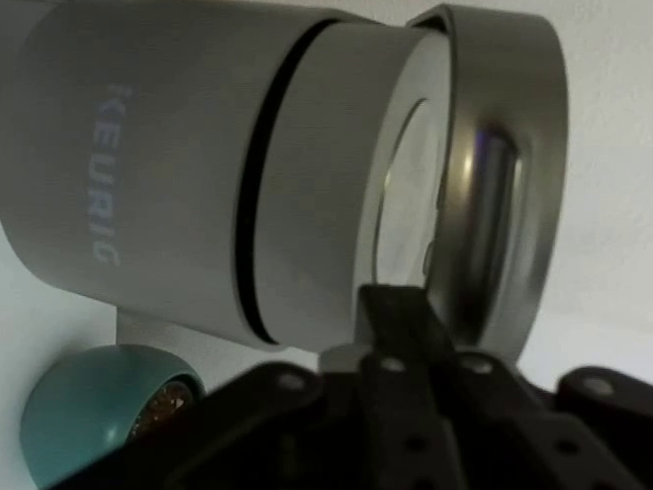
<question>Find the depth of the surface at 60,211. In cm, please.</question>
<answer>22.8 cm</answer>
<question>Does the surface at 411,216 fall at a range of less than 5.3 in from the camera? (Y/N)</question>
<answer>N</answer>
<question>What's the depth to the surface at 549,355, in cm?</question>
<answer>75.5 cm</answer>
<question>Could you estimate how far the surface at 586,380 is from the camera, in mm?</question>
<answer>126 mm</answer>
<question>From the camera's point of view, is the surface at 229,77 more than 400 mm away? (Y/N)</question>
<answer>N</answer>
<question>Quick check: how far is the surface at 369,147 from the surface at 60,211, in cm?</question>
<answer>10.3 cm</answer>
